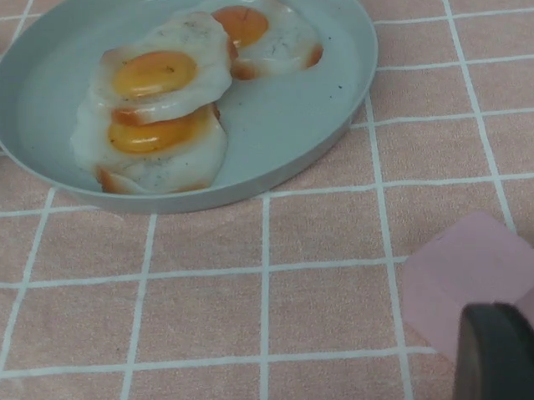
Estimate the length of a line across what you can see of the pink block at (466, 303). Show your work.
True size: about 4.6 cm
Edges: (435, 348), (515, 234)
Size in the image = sqrt((515 - 435)^2 + (348 - 234)^2) = 139 px
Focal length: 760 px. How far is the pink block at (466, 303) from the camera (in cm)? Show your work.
Distance = focal length * true size / size in the image = 760 * 4.6 / 139 = 25.2 cm
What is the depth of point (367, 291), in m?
0.279
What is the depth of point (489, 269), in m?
0.234
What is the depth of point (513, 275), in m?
0.231
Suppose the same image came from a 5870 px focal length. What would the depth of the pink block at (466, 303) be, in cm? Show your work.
Distance = focal length * true size / size in the image = 5870 * 4.6 / 139 = 194.3 cm
